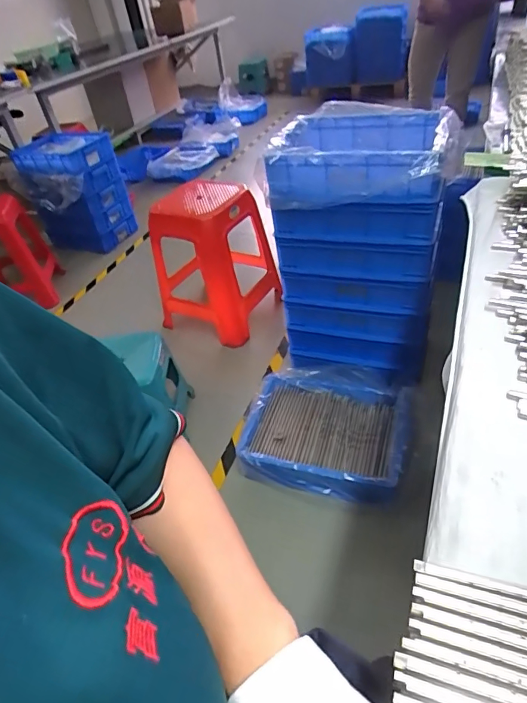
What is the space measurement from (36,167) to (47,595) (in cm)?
257.6

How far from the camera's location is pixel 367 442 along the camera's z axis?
3.969ft

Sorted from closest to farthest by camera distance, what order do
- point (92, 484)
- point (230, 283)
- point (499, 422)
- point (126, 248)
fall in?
point (92, 484) → point (499, 422) → point (230, 283) → point (126, 248)

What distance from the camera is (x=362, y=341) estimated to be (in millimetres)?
1324

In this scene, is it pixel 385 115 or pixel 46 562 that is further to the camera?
pixel 385 115

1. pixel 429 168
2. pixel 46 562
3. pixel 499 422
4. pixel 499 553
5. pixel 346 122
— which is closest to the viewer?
pixel 46 562

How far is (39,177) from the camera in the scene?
227.7 centimetres

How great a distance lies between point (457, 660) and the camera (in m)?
0.267

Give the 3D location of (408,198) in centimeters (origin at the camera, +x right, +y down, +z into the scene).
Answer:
(32.6, -34.4, 101.2)

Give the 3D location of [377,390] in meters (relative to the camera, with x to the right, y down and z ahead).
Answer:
(0.318, 0.107, 1.268)

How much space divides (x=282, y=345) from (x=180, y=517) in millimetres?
1371

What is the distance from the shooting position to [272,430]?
127.0 centimetres

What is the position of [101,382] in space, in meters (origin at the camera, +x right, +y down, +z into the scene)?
(-0.105, 0.020, 0.296)

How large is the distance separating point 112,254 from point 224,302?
3.549 feet

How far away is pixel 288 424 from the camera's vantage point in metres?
1.279

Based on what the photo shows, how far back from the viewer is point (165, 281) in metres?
1.742

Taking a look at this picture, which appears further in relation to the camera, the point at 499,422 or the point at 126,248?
the point at 126,248

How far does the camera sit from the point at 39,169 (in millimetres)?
2272

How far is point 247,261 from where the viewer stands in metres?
1.890

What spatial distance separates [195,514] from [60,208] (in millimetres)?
2288

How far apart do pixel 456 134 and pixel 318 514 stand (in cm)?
97.1

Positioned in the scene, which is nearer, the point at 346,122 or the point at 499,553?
the point at 499,553

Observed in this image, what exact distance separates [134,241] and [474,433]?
238.2cm
